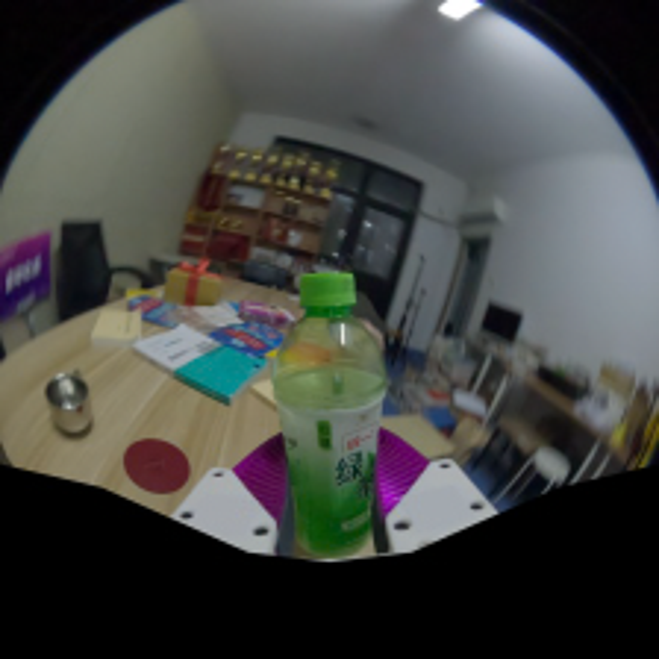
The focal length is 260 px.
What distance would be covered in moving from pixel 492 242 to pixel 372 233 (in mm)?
1627

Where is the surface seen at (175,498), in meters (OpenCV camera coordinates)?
(-0.168, 0.184, 0.188)

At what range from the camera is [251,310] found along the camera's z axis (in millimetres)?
846

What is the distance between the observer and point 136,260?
1825mm

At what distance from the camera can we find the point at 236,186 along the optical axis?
270.0 cm

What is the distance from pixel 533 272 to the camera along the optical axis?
75.74 inches

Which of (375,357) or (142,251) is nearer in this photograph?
(375,357)

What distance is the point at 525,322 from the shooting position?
196.9 cm

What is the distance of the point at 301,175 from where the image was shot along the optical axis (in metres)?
2.812

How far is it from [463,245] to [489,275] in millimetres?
900

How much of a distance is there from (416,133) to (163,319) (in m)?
3.555

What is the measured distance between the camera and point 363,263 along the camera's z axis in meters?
3.309

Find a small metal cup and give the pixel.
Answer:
(72, 398)

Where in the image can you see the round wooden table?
(119, 442)

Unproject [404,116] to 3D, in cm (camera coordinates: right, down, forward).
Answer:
(89.6, -258.8, 220.6)

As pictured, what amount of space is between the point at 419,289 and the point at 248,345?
10.836ft

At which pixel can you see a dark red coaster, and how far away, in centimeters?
(157, 463), 22.0 centimeters

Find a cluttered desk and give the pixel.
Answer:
[545, 398]

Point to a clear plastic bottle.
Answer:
(330, 413)

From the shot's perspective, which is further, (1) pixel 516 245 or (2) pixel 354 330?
(1) pixel 516 245

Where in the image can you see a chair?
[83,266]

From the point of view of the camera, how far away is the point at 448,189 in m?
3.279

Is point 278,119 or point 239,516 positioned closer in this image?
point 239,516
